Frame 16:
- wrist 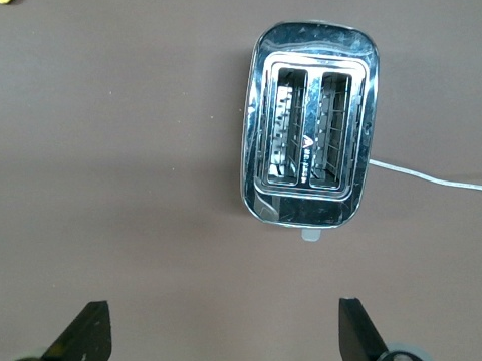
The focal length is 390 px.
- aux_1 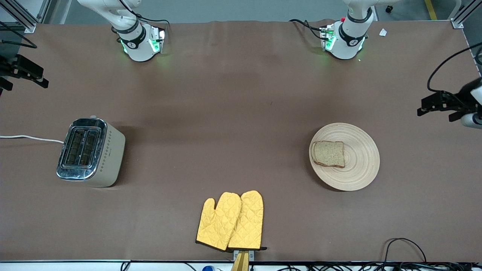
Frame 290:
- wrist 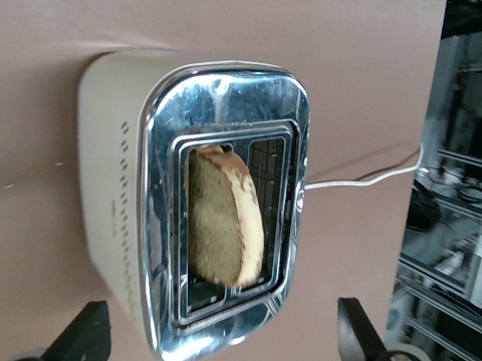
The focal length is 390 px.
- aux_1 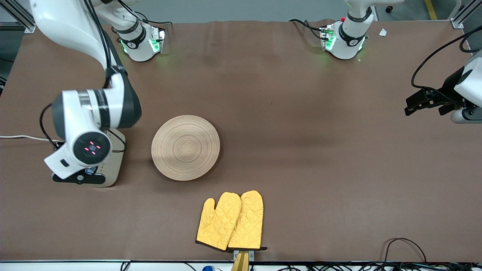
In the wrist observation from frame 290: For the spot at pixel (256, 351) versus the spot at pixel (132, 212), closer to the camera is the spot at pixel (132, 212).
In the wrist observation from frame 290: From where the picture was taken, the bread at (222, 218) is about 27.7 centimeters away.
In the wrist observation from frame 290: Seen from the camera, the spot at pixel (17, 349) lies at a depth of 42.8 centimeters.
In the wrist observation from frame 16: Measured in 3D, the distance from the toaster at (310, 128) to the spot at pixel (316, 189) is 7.5 centimeters.
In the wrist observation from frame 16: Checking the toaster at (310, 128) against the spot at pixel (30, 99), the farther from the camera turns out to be the spot at pixel (30, 99).
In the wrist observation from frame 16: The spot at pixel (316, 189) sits 47.6 centimeters from the camera.
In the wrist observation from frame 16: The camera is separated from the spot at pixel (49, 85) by 64.5 centimeters.
